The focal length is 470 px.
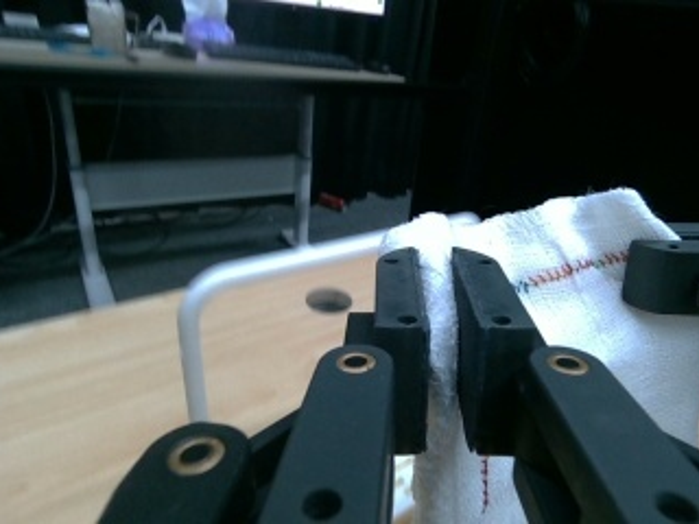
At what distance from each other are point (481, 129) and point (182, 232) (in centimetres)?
126.5

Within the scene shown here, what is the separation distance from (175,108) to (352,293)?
5.008 ft

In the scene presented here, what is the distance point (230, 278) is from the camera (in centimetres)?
52.5

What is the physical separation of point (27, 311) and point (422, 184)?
1.259 meters

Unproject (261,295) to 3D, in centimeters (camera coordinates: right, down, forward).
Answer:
(-9.2, 3.5, 50.4)

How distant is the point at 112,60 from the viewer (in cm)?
102.4

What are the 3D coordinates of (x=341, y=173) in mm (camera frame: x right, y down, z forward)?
(-35, -452, 2429)

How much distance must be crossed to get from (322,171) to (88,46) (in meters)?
1.329

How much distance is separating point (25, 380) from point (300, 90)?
36.45 inches

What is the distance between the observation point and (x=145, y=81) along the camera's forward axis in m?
0.971

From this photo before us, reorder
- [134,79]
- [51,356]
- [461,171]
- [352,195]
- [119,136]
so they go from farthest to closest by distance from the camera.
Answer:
[352,195] → [119,136] → [461,171] → [134,79] → [51,356]

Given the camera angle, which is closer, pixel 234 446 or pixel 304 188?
pixel 234 446

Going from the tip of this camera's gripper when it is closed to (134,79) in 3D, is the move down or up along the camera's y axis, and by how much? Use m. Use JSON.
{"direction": "up", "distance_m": 0.366}

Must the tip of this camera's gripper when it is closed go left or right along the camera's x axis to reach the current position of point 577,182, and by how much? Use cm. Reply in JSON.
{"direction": "right", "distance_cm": 61.6}

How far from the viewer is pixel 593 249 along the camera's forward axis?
0.454 feet

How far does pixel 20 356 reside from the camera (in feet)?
1.307

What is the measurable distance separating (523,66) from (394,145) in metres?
1.162

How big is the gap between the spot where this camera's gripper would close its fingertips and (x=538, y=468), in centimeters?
5.1

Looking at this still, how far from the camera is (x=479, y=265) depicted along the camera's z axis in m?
0.091

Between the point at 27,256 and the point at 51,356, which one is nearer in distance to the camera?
the point at 51,356

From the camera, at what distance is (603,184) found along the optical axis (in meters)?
1.199

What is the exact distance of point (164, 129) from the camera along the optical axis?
1.787 metres

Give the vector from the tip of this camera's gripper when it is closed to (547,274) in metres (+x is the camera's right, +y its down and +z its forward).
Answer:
(0.036, -0.003, 0.016)

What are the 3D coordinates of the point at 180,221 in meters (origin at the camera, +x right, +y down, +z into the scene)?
(-0.721, -0.174, 2.084)

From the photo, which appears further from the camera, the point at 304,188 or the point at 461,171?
the point at 304,188

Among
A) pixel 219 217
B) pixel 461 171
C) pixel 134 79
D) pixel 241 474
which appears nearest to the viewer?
pixel 241 474

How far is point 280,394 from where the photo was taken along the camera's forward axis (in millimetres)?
384
